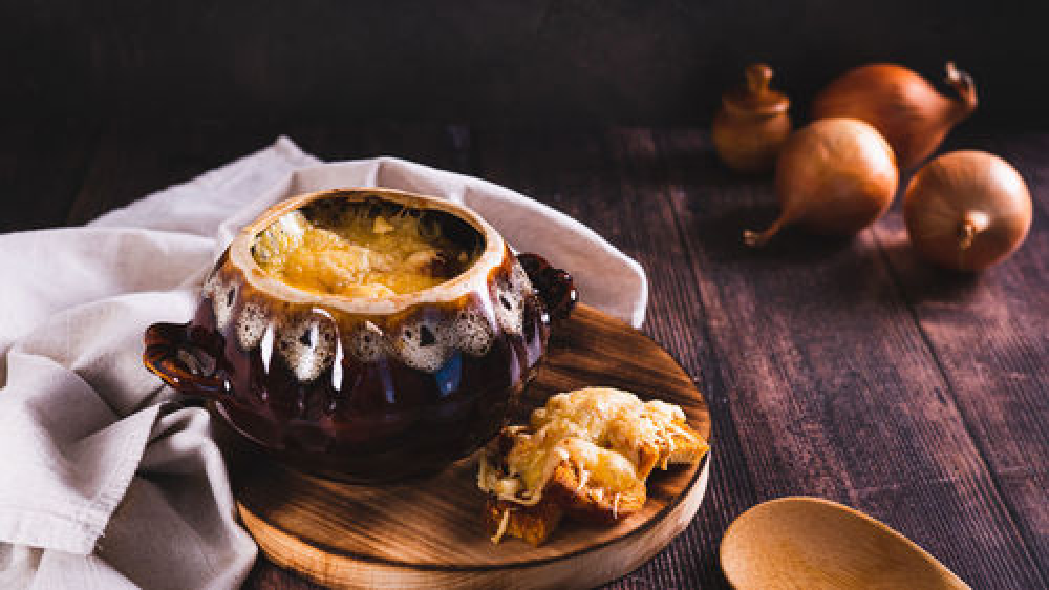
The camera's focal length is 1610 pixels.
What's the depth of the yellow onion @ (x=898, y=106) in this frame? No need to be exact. 87 cm
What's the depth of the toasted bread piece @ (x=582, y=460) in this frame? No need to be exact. 54 cm
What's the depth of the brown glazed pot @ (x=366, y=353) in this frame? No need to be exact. 52 cm
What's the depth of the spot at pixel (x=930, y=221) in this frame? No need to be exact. 78 cm
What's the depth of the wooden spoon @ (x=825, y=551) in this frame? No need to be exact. 57 cm
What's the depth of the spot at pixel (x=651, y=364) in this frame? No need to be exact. 63 cm
